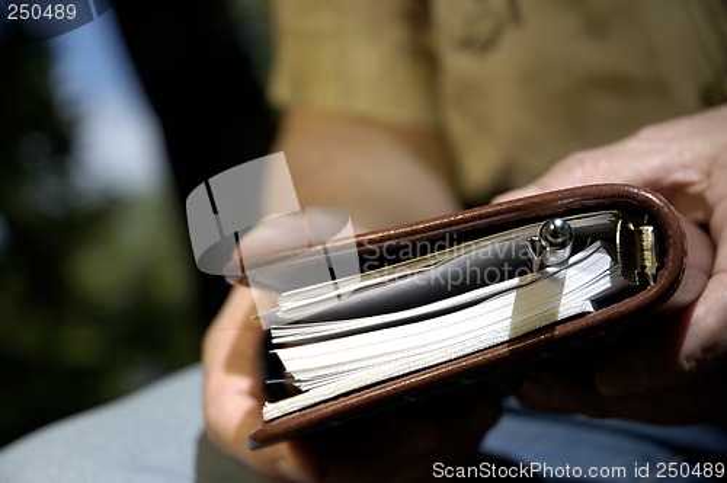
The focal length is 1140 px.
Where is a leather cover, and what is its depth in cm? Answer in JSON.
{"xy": [521, 346], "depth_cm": 33.2}
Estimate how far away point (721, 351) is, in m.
0.365
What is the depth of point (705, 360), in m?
0.364
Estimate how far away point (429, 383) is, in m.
0.331
